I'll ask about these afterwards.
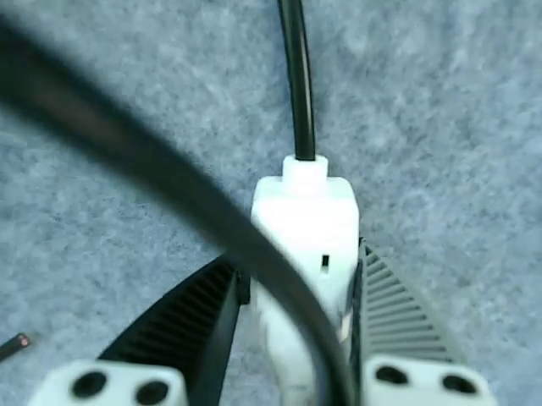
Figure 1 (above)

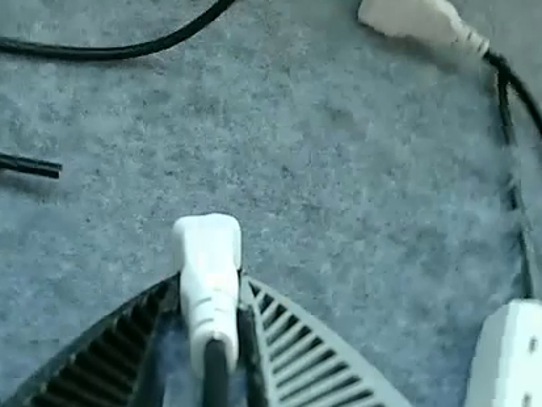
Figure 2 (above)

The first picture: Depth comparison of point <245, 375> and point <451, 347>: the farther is point <245, 375>.
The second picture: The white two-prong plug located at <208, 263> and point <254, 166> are 9.7 cm apart.
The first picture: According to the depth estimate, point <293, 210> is 9.8 cm from the camera.
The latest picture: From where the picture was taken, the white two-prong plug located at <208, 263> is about 12.1 cm away.
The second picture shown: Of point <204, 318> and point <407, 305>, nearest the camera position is point <204, 318>.
